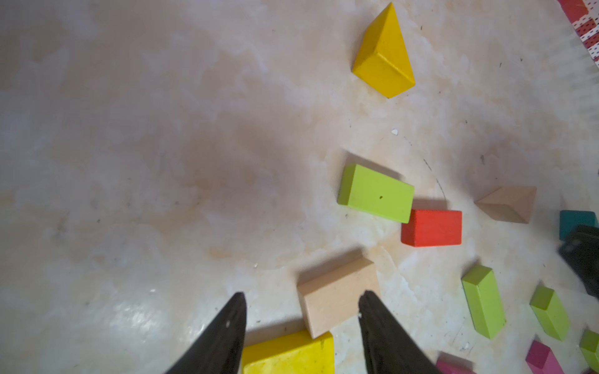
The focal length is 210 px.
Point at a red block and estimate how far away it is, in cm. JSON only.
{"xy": [433, 227], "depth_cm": 18.0}
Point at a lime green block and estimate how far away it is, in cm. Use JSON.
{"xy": [371, 192], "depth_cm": 15.7}
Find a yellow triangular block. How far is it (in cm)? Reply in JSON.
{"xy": [381, 65], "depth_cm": 15.2}
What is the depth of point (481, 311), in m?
0.21
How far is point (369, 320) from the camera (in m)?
0.08
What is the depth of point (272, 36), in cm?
14.6
